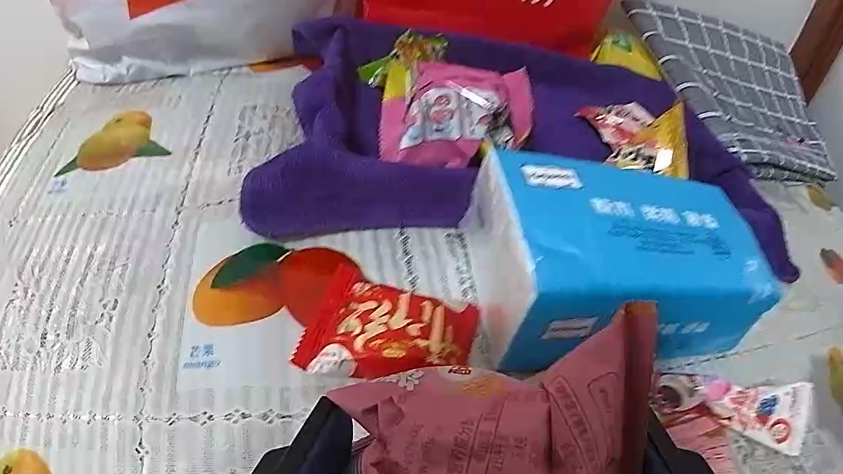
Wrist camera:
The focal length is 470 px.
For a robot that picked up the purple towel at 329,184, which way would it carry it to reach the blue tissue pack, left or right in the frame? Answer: right
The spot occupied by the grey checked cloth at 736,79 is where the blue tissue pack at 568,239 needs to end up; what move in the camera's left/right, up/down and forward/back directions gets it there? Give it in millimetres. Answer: 293 millimetres right, 247 millimetres up, 308 millimetres forward
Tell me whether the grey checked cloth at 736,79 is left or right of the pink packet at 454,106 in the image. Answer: right
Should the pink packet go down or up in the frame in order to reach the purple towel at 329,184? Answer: down
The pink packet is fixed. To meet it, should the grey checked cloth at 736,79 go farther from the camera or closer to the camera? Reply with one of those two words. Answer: closer
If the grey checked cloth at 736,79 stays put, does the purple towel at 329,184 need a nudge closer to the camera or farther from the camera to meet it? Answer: farther
